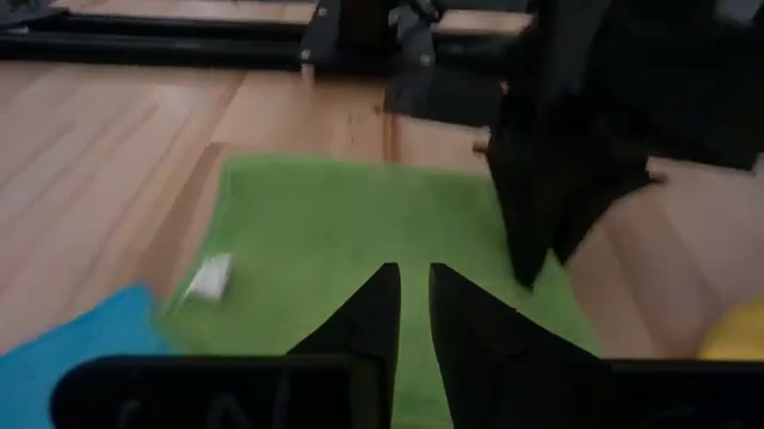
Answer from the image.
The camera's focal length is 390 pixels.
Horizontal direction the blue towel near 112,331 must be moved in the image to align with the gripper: right.
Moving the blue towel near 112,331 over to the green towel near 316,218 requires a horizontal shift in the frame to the right.
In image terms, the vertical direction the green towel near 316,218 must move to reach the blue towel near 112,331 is down.
